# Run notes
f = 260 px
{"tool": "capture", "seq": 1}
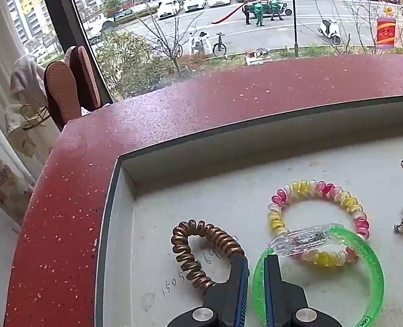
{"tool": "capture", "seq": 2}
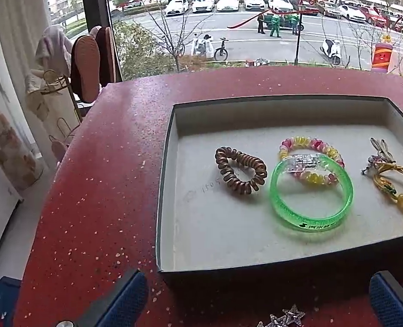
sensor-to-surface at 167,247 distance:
19.0 centimeters
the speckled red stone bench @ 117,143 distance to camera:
33.0 centimeters
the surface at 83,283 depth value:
19.3 centimeters
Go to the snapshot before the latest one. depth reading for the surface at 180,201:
21.2 centimeters
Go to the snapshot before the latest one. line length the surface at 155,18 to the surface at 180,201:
95.5 centimeters
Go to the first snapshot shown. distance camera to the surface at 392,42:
86.4 centimeters
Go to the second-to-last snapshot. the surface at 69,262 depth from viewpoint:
20.3 centimeters
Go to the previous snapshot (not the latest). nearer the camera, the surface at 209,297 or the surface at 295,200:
the surface at 209,297
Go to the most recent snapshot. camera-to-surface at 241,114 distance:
31.3 centimeters
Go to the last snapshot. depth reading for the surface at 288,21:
97.6 centimeters
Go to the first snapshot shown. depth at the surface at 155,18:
92.9 centimeters
